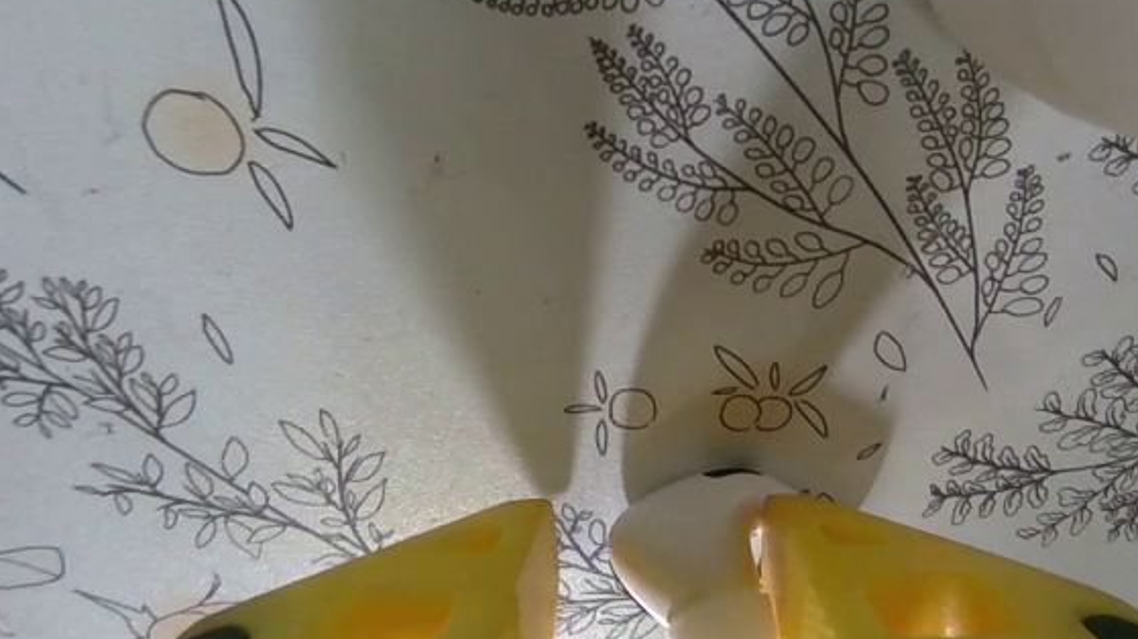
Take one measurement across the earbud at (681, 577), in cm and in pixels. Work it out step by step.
True size ≈ 1.7 cm
Edge pixels: (616, 571), (758, 584)
Apparent size = √((758 - 616)² + (584 - 571)²) = 143 px
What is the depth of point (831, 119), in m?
0.079
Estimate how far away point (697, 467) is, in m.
0.095
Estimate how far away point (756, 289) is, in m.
0.086
